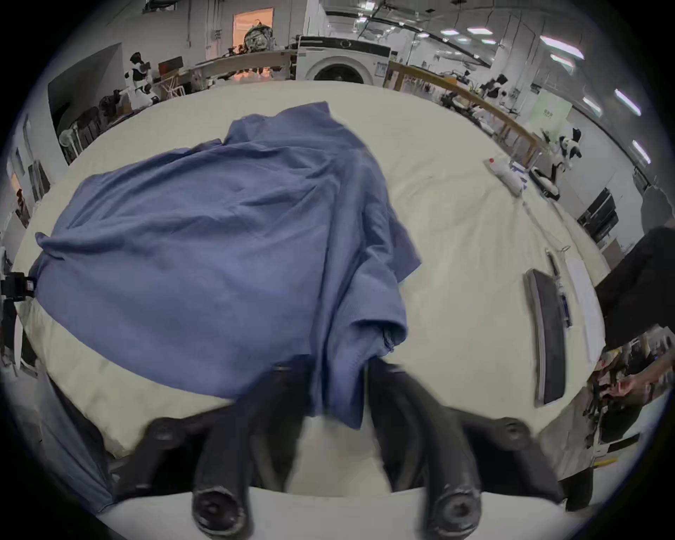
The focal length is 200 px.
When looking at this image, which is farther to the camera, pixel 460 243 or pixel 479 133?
pixel 479 133

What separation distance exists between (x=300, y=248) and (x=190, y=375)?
0.405ft

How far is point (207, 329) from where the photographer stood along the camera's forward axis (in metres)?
0.12

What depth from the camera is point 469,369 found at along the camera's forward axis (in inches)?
4.76

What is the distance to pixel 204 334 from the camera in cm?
12.0

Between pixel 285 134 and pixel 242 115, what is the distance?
7.42 inches

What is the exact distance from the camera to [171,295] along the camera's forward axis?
0.12 metres

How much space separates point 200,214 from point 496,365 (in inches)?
10.72

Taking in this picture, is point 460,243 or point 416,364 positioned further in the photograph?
point 460,243

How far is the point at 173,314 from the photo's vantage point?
119mm

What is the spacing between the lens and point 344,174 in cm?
15.8

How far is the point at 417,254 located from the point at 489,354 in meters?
0.11

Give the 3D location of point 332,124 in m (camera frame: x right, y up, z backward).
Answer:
(-0.008, 0.213, -0.244)

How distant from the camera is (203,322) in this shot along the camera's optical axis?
123mm

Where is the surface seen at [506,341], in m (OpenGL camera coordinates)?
(0.156, -0.066, -0.134)

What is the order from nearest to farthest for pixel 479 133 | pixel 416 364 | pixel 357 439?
pixel 357 439
pixel 416 364
pixel 479 133

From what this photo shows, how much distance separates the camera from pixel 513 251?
0.628 feet

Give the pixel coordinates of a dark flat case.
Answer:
[547, 328]
